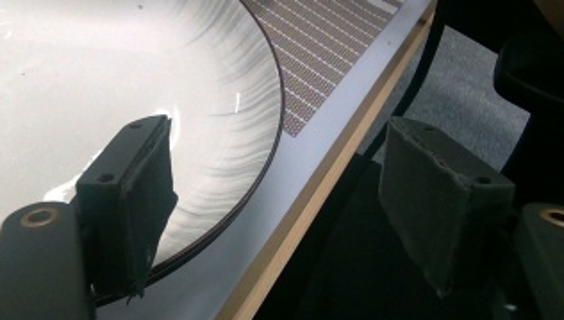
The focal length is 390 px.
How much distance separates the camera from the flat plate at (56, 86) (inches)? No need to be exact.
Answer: around 6 inches
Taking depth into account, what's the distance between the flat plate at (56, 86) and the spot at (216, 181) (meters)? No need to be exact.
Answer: around 0.08 meters
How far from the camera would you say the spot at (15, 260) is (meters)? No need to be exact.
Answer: around 0.06 meters
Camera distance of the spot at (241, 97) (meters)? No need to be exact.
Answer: around 0.17 meters
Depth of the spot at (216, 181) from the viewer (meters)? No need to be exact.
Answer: around 0.14 meters
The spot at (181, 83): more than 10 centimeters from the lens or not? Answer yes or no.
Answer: yes
